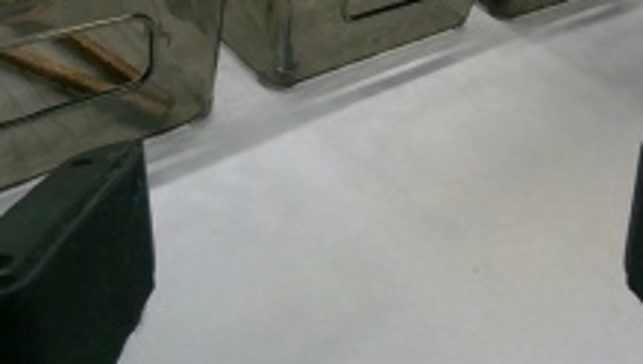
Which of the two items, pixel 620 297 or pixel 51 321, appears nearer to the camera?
pixel 51 321

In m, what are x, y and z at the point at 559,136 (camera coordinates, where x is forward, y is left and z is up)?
(0.318, -0.121, 0.023)

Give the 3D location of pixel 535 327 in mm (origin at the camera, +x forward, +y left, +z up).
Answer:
(232, -78, -52)

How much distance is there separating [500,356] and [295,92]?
0.149 m

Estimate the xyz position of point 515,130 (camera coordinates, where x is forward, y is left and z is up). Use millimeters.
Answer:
(313, -97, 26)

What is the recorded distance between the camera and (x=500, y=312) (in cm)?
23.4

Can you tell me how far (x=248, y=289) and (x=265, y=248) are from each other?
19 mm

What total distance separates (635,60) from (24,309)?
0.408 meters

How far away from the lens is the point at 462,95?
1.071ft

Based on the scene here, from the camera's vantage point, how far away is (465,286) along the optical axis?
239 mm

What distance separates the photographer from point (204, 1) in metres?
0.229

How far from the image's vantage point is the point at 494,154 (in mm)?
298

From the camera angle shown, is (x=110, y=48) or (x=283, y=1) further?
(x=110, y=48)

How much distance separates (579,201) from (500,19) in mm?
155

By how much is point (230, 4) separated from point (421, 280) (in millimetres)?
155

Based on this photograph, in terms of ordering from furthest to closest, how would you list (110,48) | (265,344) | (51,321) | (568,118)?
(568,118) > (110,48) > (265,344) > (51,321)

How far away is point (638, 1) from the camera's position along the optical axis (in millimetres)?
454

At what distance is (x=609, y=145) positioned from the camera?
1.052 ft

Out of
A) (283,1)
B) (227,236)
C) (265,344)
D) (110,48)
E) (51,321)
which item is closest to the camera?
(51,321)

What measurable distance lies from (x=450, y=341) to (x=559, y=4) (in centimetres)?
29.5

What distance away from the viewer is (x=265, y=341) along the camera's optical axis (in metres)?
0.208

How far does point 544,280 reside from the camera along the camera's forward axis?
24.8 centimetres

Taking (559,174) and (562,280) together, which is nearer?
(562,280)
